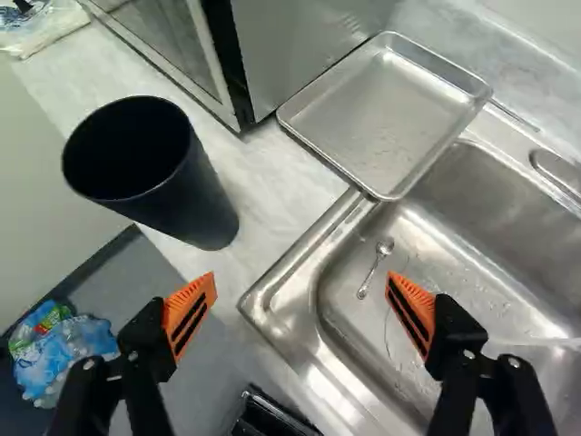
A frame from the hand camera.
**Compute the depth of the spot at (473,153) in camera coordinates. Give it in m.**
0.371

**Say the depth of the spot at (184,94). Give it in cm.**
38.6

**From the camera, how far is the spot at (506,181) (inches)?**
14.5

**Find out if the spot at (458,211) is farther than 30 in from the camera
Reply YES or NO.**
NO

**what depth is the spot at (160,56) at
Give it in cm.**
32.4

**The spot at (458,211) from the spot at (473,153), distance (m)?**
0.136

